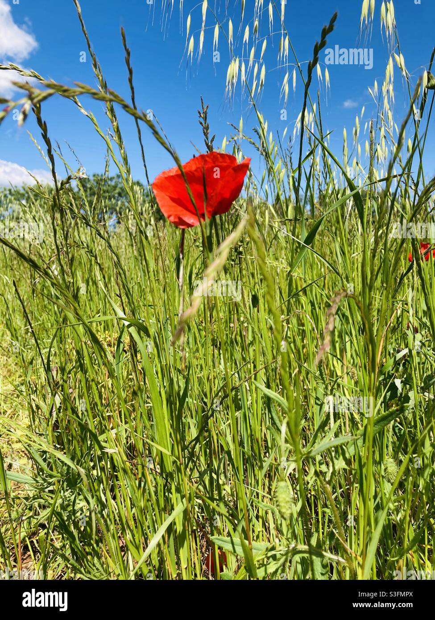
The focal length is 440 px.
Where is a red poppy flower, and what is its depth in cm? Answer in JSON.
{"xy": [195, 174], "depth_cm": 33.1}
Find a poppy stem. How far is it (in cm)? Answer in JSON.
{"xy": [182, 296], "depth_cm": 27.5}
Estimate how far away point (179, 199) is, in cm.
34.2
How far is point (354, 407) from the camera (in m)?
0.352
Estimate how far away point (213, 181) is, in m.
0.321
